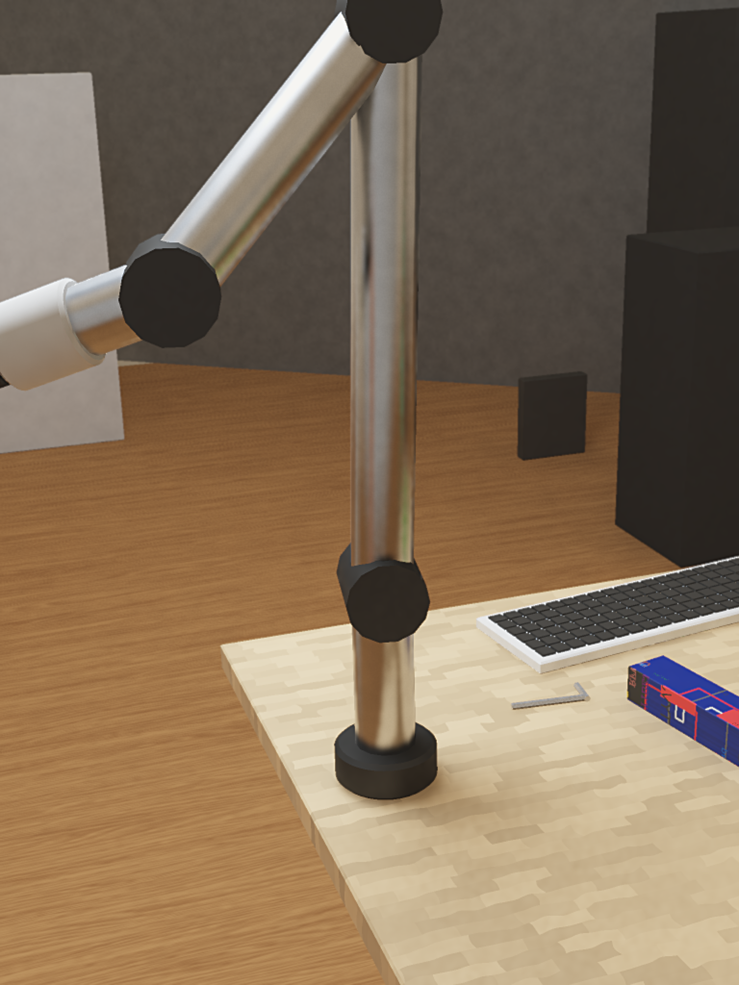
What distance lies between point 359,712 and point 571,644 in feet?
1.085

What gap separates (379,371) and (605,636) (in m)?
0.507

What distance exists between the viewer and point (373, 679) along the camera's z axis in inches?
43.49

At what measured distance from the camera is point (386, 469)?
1.042 meters

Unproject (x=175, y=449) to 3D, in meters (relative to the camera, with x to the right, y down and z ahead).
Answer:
(-0.666, -0.147, 4.434)

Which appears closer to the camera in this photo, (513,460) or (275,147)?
(275,147)

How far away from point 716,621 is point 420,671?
343mm

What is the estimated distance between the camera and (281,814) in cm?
229.5

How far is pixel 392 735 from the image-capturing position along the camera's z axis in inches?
44.14

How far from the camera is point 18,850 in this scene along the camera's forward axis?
2209mm

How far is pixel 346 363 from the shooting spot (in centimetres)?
536.7

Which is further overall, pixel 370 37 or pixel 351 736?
pixel 351 736

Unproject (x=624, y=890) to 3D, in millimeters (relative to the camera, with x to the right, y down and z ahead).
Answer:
(197, 307, 995)

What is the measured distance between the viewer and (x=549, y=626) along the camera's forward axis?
1.413 m

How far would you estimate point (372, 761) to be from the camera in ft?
3.667

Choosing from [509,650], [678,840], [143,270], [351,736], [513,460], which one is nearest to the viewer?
[143,270]

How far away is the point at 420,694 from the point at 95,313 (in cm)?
57.0
